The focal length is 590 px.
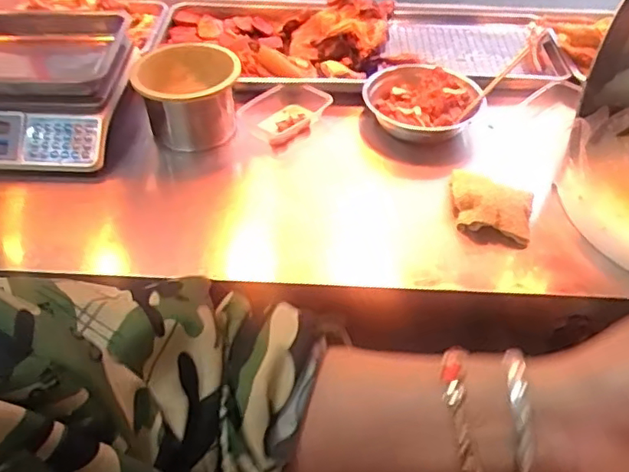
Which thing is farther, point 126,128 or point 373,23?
point 373,23

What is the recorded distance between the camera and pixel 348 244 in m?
1.09

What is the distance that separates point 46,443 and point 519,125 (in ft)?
3.78

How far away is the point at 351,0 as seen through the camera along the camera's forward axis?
127.2 cm

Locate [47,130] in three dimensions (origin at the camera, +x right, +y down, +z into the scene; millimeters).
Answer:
(-467, -184, 1027)

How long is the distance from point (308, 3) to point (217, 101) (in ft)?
1.51

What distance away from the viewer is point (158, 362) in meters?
0.29

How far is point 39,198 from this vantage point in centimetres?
102.8

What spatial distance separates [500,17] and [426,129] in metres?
0.56

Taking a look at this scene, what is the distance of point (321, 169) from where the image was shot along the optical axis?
1.10 metres

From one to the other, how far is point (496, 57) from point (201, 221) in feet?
2.59

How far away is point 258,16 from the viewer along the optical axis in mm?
1405

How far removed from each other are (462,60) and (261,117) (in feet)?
1.64

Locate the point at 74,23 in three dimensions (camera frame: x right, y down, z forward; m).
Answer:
(-0.462, -0.409, 1.131)

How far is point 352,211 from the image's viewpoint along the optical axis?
1.08m

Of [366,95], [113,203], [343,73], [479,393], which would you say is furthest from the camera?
[343,73]

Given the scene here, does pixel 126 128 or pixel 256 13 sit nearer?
pixel 126 128

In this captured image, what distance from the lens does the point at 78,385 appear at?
0.24m

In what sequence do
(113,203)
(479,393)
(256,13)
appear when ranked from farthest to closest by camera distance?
(256,13) → (113,203) → (479,393)

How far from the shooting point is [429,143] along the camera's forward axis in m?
1.13

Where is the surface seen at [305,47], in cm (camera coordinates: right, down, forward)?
(-2.1, -42.4, 132.4)

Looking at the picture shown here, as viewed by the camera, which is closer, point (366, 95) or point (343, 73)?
point (366, 95)

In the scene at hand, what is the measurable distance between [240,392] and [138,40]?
1.18m
